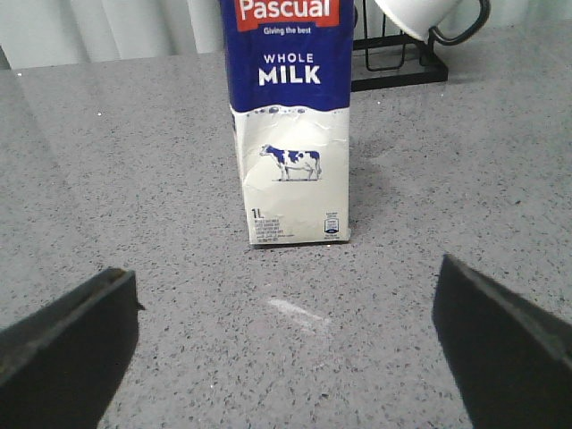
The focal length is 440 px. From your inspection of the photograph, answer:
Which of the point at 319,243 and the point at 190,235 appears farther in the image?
the point at 190,235

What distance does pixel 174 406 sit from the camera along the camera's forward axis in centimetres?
24.3

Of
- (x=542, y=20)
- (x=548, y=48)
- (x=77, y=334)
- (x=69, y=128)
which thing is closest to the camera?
(x=77, y=334)

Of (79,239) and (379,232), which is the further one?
(79,239)

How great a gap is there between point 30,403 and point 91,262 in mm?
296

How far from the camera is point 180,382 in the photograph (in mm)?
254

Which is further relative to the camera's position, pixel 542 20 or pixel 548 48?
pixel 542 20

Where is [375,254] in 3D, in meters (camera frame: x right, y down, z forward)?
(0.064, 0.043, 0.316)

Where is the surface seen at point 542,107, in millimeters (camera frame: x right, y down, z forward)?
(261, -89, 452)

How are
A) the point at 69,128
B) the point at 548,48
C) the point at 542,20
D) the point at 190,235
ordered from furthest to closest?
the point at 542,20 → the point at 548,48 → the point at 69,128 → the point at 190,235

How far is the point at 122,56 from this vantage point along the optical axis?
67.3 cm

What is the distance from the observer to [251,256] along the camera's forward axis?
1.067 ft

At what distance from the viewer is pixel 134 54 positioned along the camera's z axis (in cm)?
67.1

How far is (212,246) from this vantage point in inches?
13.35

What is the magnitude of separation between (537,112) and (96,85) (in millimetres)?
547

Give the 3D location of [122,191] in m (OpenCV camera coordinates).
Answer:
(-0.151, -0.003, 0.407)

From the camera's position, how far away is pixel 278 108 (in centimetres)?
26.1

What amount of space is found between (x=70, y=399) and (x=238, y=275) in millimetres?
240

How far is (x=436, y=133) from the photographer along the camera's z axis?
0.433m

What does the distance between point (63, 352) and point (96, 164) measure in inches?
16.26

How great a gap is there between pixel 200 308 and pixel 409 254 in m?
0.150

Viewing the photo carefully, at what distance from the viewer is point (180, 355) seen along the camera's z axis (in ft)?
0.877

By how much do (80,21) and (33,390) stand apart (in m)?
0.697
